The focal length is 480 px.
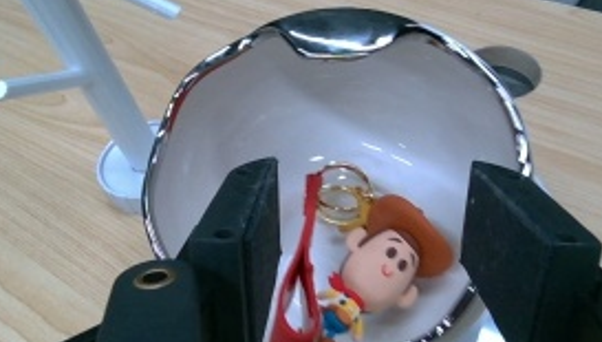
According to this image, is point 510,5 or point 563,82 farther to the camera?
point 510,5

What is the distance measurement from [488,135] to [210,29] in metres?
0.264

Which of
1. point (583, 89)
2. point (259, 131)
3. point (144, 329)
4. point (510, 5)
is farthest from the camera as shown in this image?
point (510, 5)

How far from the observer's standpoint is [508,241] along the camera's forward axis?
83 millimetres

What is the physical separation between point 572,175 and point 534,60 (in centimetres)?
9.3

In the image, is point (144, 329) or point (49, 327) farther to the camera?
point (49, 327)

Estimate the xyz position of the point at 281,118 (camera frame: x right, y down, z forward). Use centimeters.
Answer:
(-0.9, -2.5, 22.9)

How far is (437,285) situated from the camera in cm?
17.3

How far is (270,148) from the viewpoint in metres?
0.228

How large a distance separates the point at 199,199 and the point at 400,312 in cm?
8.9

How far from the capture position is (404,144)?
0.217m

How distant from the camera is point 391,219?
0.621ft

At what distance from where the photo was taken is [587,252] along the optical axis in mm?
69

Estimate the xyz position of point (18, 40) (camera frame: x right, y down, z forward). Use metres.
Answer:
(-0.226, -0.104, 0.402)

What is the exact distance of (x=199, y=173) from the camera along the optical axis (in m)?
0.198

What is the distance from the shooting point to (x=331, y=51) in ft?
0.518

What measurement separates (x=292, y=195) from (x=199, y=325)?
6.59 inches
